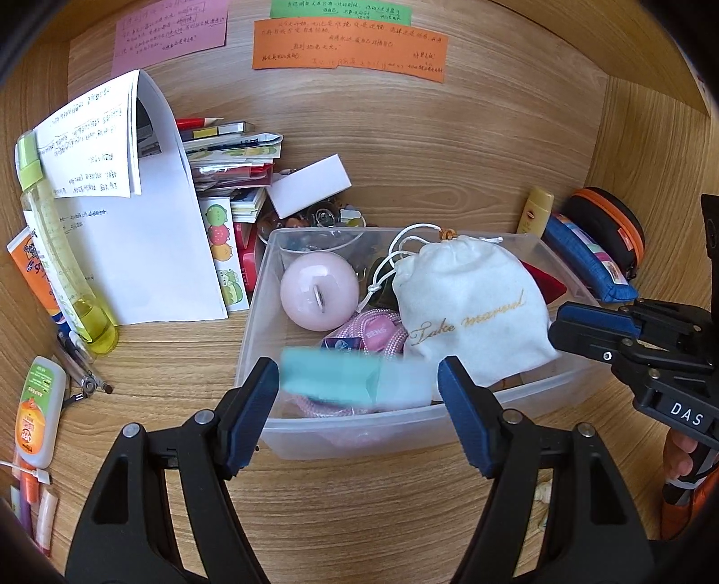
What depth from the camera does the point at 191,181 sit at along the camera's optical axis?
5.91 inches

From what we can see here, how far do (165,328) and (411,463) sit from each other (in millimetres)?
243

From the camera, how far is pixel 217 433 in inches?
2.57

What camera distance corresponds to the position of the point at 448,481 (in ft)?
0.460

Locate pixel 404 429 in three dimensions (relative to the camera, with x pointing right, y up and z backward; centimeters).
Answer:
(2.3, -7.1, -12.6)

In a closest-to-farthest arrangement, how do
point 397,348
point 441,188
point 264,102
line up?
point 397,348 < point 264,102 < point 441,188

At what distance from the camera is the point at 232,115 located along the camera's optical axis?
0.227 meters

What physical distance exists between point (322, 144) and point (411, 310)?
0.721 ft

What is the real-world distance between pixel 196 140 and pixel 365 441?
26.9 centimetres

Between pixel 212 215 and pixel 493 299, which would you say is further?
pixel 212 215

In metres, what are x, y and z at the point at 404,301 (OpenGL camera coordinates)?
(0.026, -0.006, -0.160)

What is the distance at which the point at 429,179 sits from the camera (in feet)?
1.052

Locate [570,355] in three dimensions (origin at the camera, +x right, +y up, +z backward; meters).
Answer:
(0.146, -0.045, -0.147)

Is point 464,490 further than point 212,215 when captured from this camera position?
No

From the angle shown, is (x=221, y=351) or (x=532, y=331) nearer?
(x=532, y=331)

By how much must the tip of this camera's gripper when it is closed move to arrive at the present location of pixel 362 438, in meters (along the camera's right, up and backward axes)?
(0.002, -0.042, 0.002)

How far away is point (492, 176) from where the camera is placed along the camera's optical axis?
33.0 cm

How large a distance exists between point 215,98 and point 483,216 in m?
0.384

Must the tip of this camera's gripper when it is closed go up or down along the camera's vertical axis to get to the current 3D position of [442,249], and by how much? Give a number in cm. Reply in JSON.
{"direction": "up", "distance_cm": 5.9}

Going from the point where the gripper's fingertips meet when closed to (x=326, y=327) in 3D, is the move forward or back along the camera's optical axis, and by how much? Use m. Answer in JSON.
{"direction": "forward", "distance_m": 0.070}

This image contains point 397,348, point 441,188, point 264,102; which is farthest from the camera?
point 441,188

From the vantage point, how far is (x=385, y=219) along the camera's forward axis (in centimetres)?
34.5

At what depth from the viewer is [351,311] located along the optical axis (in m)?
0.205

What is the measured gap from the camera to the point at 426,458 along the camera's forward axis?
0.506 ft

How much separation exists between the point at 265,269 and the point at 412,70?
26.3 cm

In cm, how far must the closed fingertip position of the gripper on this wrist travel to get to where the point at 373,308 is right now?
9.1

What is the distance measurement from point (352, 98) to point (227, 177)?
166 mm
